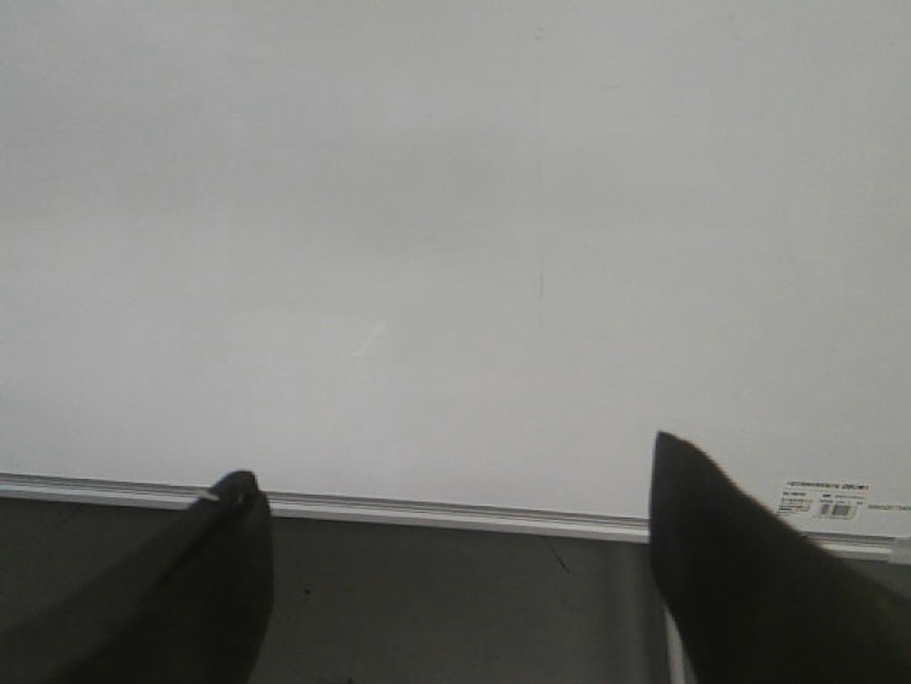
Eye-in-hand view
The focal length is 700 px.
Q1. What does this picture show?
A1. It shows two dark gripper fingers in front of a large, nearly empty white surface with a light-coloured frame along its bottom edge.

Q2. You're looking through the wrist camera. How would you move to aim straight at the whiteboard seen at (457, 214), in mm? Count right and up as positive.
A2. [-2, 4]

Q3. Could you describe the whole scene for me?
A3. A big, mostly blank white panel with a pale metallic-looking edge fills most of the view, with a small printed label near its lower right corner. Below it is a plain dark grey surface. Two dark, blurry gripper fingers reach in from the bottom left and bottom right.

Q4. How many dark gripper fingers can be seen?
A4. Two.

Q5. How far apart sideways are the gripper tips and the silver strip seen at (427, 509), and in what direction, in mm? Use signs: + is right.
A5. -19

